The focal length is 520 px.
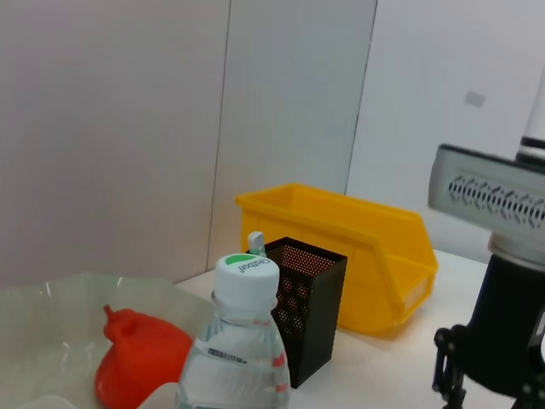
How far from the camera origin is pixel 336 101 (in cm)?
89.6

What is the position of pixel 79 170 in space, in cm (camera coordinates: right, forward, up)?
(-17.7, 49.5, 3.4)

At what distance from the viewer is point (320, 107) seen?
0.852 metres

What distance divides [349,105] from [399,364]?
536 mm

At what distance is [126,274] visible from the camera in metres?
0.581

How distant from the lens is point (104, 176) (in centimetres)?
52.1

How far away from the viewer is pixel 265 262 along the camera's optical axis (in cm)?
26.2

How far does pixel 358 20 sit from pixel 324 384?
639mm

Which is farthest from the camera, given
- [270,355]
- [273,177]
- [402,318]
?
[273,177]

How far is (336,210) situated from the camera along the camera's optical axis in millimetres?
694

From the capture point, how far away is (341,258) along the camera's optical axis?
49.6 cm

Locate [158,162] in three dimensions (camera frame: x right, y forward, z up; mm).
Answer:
(-120, 578, 50)

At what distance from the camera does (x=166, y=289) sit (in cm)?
51.2

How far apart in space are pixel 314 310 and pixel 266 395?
19.6 cm

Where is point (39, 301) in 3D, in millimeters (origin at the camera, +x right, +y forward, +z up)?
(-204, 471, -85)

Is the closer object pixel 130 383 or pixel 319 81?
pixel 130 383

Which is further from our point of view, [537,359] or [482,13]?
[482,13]

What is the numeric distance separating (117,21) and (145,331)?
0.284m

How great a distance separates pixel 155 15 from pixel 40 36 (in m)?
0.130

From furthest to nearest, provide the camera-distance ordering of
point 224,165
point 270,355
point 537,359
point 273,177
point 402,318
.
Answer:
point 273,177 > point 224,165 > point 402,318 > point 537,359 > point 270,355

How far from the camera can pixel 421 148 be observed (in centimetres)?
93.6

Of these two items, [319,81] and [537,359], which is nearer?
[537,359]

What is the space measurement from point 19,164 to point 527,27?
0.769 metres
